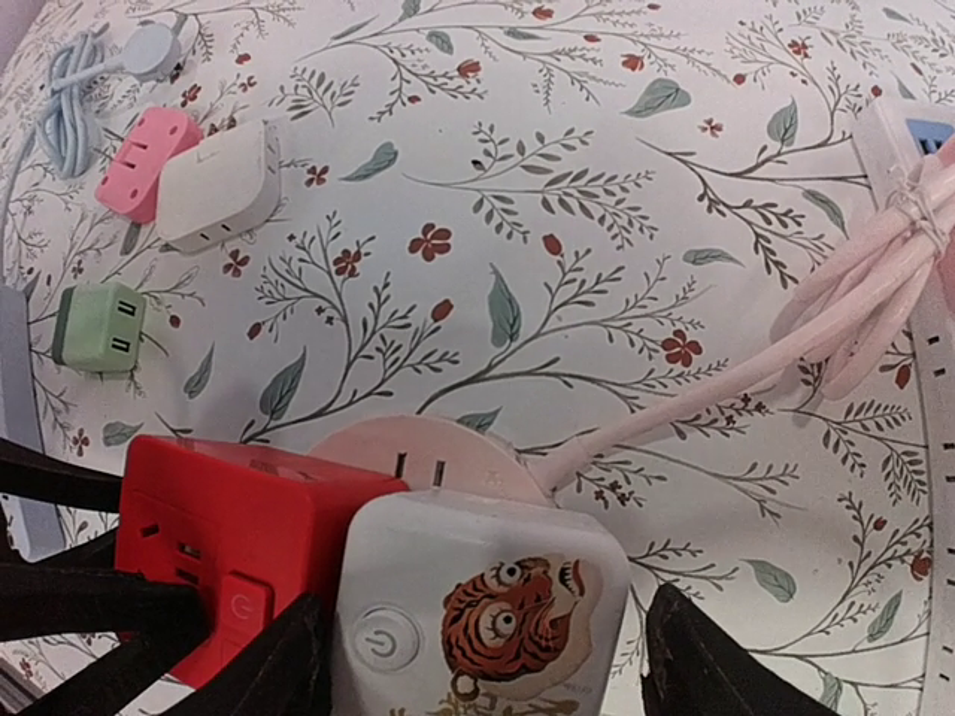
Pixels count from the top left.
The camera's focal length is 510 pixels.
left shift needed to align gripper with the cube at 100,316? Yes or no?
Yes

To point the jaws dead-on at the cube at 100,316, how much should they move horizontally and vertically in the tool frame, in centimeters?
The alignment correction needed for the cube at 100,316 in gripper coordinates is 17.7 cm left and 2.3 cm up.

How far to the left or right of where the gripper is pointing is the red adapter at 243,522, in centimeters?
5.1 cm left to line up with the red adapter at 243,522.

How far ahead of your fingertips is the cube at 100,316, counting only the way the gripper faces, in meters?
0.120 m from the fingertips.

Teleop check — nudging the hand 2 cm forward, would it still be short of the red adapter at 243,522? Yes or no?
No

